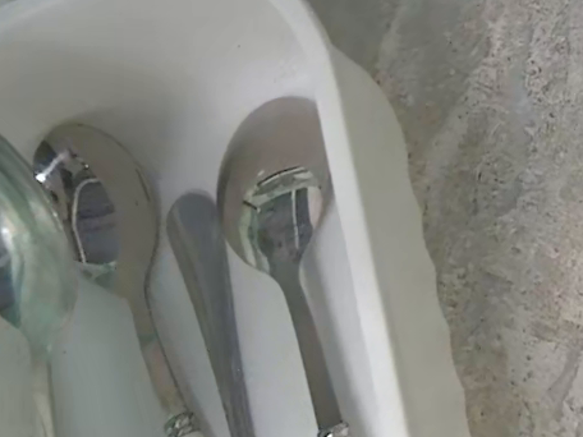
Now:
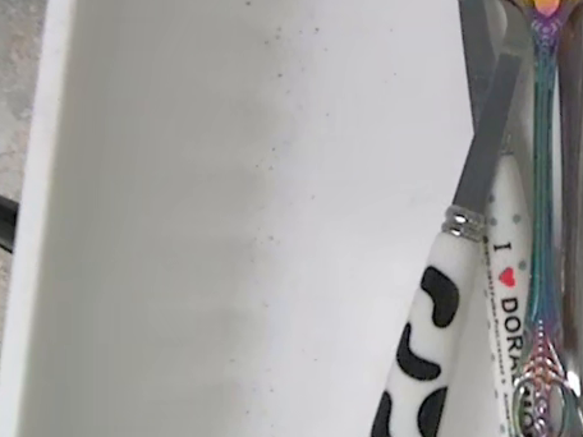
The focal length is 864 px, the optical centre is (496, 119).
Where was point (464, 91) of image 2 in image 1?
[163, 392]
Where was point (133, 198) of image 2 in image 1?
out of view
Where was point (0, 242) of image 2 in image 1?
out of view
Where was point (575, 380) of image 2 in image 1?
out of view
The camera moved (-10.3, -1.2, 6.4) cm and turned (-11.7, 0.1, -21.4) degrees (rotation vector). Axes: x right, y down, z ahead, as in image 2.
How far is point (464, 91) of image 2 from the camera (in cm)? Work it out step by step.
In image 1: (163, 392)
Lens distortion: small, but non-square pixels can throw off triangulation
Depth ≈ 19.6 cm
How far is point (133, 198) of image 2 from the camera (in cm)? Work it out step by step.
In image 1: out of view, so can't triangulate
Depth ≈ 17.1 cm
